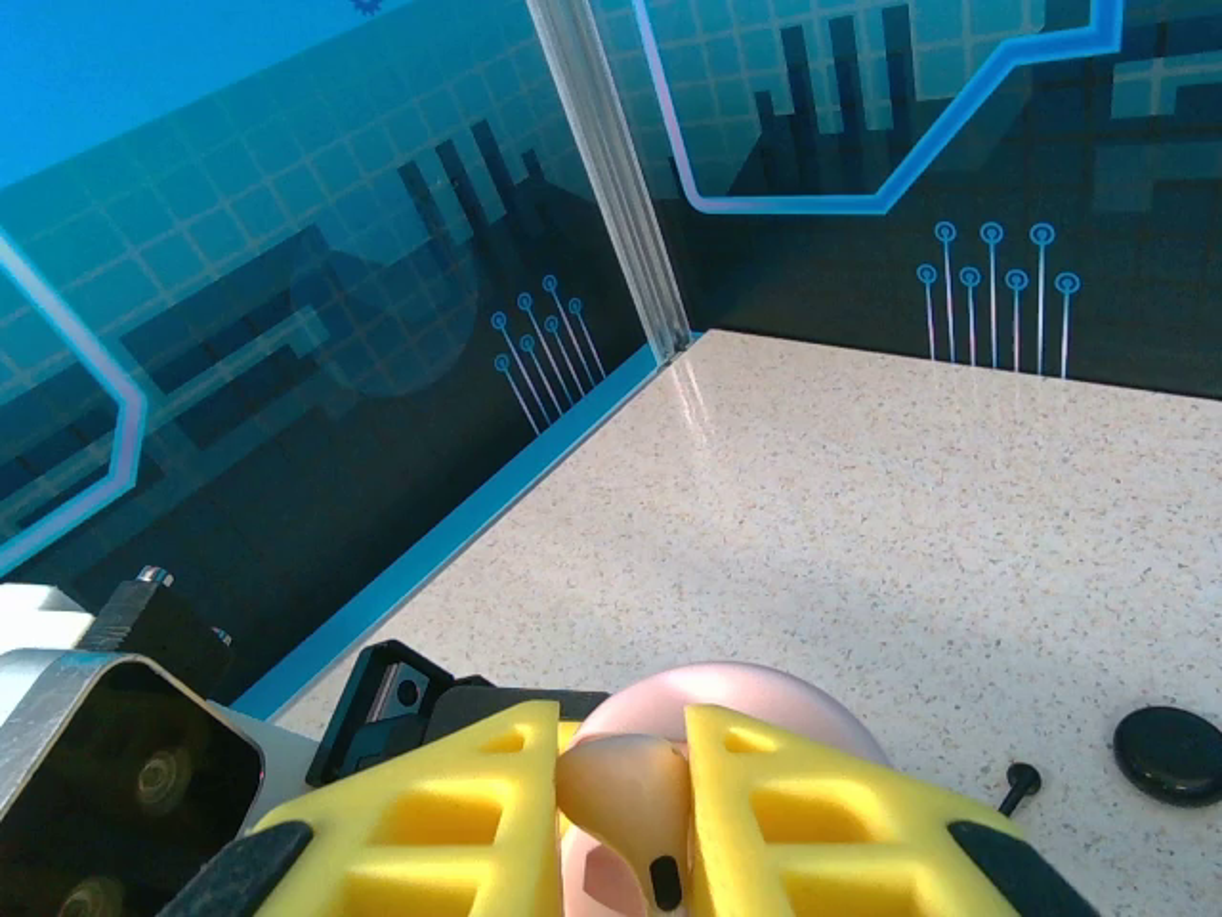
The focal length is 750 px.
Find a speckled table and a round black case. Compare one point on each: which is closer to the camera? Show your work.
Speckled table: at (898, 478), depth ≈ 58.6 cm
Round black case: at (1169, 751), depth ≈ 35.9 cm
Depths: 35.9 < 58.6
Answer: round black case
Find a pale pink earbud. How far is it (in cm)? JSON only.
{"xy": [640, 795], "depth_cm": 7.9}
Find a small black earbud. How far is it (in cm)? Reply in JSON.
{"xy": [1018, 780], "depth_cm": 38.0}
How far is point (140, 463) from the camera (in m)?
0.570
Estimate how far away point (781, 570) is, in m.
0.554
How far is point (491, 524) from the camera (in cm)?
73.3
